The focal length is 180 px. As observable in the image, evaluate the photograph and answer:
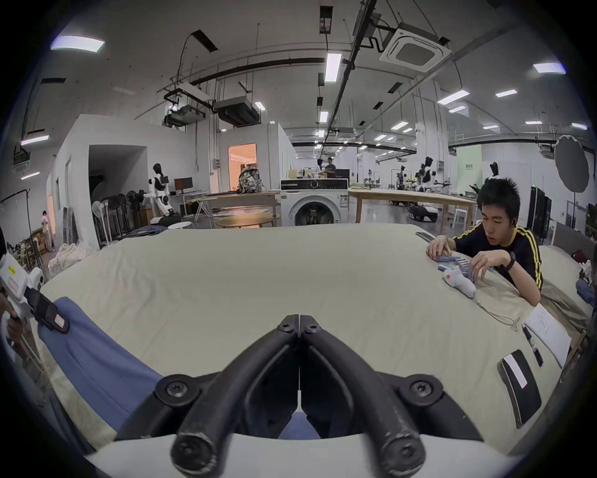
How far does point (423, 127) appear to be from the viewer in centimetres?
445.2

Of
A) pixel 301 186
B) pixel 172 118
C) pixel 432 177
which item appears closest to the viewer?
pixel 301 186

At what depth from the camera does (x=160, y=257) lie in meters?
0.607

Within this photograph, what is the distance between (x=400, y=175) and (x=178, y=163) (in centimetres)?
787.4

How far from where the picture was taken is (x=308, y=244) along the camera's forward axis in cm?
74.0

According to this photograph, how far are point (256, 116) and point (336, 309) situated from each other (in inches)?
268.27

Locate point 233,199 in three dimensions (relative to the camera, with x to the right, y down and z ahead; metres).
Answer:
(-0.641, -0.388, 1.650)

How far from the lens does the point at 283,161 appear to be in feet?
22.093

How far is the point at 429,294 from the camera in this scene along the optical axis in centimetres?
36.2

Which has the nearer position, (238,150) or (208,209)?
(208,209)

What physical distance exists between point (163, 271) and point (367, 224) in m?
1.060

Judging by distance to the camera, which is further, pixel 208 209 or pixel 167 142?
pixel 167 142

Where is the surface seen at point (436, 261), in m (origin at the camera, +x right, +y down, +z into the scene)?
(0.508, 0.082, 0.519)

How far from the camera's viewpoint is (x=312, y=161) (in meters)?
7.667

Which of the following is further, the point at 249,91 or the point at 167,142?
the point at 249,91

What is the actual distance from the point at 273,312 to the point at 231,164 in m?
7.207

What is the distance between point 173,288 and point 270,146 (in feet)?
21.349

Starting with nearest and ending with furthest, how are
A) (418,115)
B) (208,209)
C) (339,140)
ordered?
(208,209), (418,115), (339,140)

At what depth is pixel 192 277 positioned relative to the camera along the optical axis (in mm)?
483

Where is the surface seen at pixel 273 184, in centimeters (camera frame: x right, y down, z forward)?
(-90.8, -200.2, 626.9)

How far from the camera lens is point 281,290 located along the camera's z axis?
17.12 inches

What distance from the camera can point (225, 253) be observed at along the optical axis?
0.664 metres

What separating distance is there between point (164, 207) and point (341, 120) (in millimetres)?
8242
